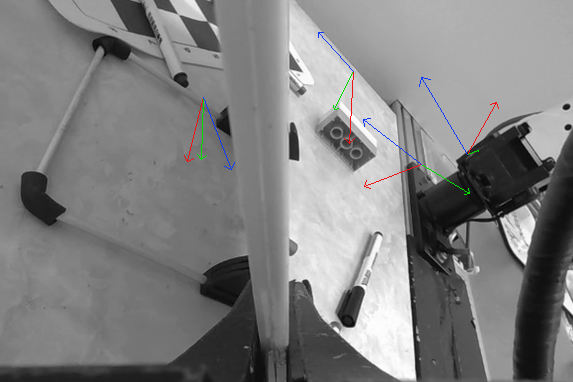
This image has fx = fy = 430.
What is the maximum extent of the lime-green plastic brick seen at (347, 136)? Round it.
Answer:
That's around 7 centimetres.
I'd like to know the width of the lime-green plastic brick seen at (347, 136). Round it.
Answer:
Just about 4 centimetres.
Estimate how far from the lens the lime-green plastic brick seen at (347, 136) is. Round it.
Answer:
Roughly 47 centimetres.
